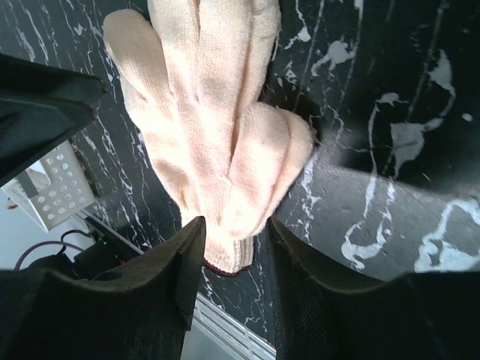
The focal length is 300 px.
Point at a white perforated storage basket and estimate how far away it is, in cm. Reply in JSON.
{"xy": [64, 189], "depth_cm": 43.2}
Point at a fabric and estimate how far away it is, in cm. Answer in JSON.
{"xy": [227, 153], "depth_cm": 18.1}
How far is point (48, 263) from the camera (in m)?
0.447
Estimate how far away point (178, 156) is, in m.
0.224
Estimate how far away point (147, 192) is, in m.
0.334
